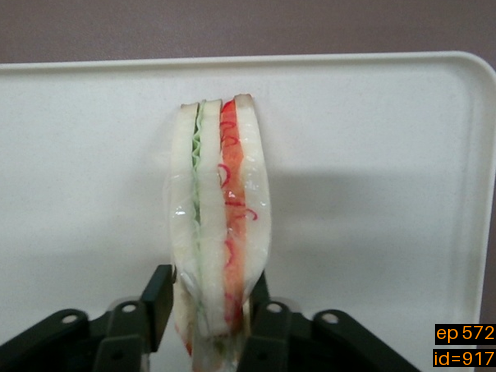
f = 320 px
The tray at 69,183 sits 21.4 cm from the camera.
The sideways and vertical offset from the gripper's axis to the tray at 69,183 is 10.0 cm left and 4.0 cm up.
